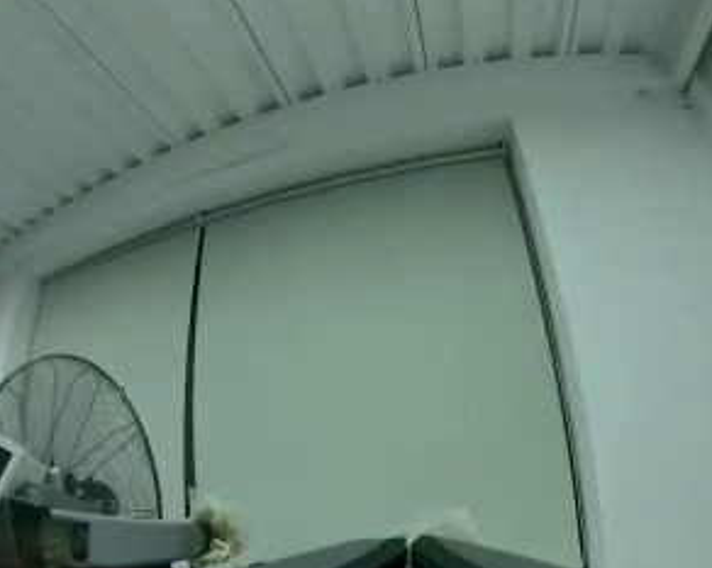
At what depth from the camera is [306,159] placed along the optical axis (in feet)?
6.208

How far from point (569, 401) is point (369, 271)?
40.20 inches

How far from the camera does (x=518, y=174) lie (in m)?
1.616

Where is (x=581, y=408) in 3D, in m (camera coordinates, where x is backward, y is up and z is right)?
(-1.051, -0.404, 0.764)

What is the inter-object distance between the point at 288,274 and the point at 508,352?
1099 mm

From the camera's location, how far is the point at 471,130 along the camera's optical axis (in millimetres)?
1712

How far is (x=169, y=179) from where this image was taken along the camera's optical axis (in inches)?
81.02

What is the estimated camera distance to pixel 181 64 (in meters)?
1.648

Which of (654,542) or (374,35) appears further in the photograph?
(374,35)

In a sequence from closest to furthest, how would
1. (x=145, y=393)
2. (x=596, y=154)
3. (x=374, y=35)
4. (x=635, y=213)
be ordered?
(x=635, y=213) → (x=596, y=154) → (x=374, y=35) → (x=145, y=393)

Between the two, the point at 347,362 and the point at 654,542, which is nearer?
the point at 654,542

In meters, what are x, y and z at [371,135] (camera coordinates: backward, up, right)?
(-1.788, 0.727, 0.066)

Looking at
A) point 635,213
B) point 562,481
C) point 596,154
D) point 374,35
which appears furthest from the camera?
point 374,35

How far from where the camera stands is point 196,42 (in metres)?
1.558

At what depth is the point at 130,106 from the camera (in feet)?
5.918

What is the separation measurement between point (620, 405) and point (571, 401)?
0.191 meters

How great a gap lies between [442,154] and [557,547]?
1847 millimetres

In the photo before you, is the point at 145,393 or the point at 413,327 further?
the point at 145,393

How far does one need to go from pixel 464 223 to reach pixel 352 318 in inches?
26.56

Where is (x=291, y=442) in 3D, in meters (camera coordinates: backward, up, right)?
(-1.487, -0.671, -0.293)

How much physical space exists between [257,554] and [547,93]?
8.200 feet

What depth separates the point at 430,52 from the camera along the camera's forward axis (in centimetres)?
166.0

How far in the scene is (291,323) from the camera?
67.89 inches
